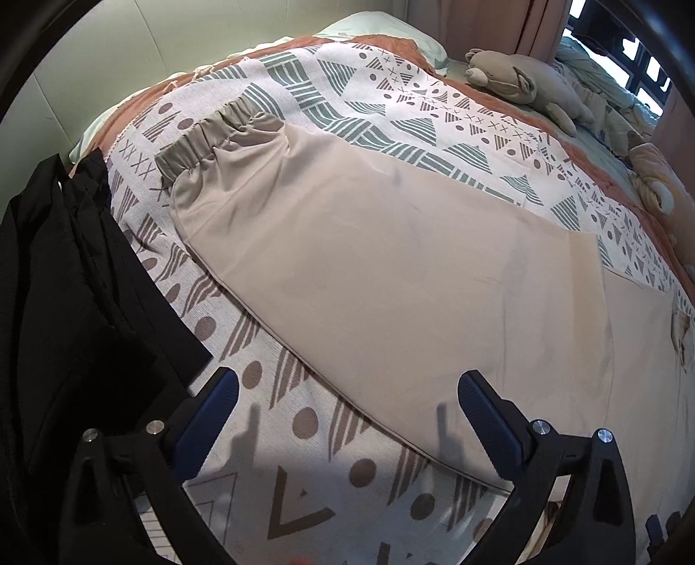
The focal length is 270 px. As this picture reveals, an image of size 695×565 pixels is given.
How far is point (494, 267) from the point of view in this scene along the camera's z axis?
0.190 m

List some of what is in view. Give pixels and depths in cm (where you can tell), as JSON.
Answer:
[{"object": "large beige jacket", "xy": [413, 270], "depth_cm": 18.1}, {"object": "black garment", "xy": [65, 326]}, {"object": "gathered elastic cuff", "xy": [195, 139], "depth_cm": 17.7}, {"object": "grey plush toy", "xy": [521, 82]}, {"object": "patterned bedspread", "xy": [303, 469], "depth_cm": 11.0}]

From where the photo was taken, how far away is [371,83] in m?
0.329

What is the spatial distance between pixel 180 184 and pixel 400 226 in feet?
0.613

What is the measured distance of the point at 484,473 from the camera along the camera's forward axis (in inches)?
4.42

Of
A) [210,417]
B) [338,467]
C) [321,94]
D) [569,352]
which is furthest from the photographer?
[321,94]

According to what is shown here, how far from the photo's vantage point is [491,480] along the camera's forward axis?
0.359ft

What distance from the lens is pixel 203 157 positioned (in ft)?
0.620

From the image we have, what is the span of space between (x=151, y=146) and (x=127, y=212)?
2.53 inches

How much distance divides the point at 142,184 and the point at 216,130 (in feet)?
0.270

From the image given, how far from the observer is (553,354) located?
0.154 meters

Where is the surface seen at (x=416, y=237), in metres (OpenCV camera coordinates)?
(0.054, -0.042, 0.197)

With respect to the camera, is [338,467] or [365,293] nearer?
[338,467]

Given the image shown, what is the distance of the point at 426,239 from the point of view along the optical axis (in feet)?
0.649

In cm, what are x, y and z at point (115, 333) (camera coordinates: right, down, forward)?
(-11.1, 1.9, 9.3)

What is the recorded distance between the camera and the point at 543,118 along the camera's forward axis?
516mm

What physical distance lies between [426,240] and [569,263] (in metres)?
0.173

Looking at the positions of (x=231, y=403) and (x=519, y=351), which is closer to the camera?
(x=231, y=403)
